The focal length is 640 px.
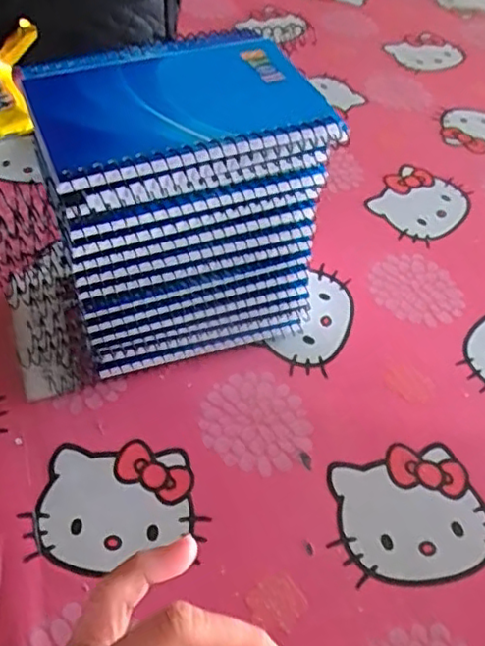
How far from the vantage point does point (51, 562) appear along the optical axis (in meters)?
0.31

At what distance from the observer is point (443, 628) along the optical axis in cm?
30.4

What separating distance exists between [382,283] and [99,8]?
36.5 cm

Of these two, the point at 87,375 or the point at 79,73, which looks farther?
the point at 87,375

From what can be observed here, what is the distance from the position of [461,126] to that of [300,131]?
36.3cm

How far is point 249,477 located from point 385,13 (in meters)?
0.61

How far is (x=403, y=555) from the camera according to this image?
1.068 feet

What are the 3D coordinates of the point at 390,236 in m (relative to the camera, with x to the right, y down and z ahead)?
(0.110, -0.065, 0.480)

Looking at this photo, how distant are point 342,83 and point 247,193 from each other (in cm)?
36.7

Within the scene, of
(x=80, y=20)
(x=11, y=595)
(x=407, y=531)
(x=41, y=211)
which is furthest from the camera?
(x=80, y=20)

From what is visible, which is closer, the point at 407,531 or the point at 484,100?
the point at 407,531

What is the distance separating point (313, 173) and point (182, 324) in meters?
0.11

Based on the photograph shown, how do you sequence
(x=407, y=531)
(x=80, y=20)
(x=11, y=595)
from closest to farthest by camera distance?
(x=11, y=595)
(x=407, y=531)
(x=80, y=20)

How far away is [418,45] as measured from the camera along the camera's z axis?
694 millimetres

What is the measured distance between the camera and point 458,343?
1.376 ft

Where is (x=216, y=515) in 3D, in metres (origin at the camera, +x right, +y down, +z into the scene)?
(-0.014, 0.100, 0.334)

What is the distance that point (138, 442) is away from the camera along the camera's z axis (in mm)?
356

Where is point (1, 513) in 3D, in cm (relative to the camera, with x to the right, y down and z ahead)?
(-12.2, 9.6, 32.1)

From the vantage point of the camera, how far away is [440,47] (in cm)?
68.8

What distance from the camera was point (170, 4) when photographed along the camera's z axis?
2.005ft

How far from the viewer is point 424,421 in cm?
37.9

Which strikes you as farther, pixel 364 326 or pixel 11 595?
pixel 364 326

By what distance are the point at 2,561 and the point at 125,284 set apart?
14.8cm
